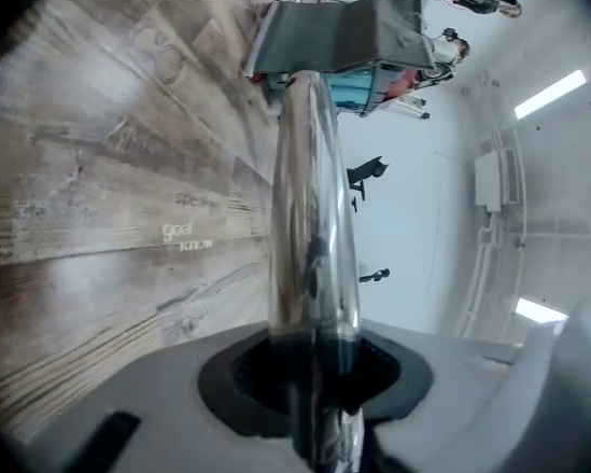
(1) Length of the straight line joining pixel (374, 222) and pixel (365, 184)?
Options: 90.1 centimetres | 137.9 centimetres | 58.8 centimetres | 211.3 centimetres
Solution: 58.8 centimetres
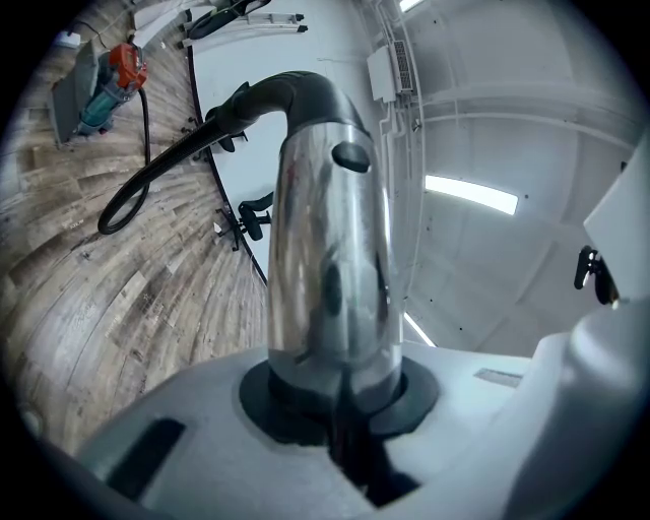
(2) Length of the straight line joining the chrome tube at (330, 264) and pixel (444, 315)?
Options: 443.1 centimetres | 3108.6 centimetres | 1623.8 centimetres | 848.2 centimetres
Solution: 443.1 centimetres
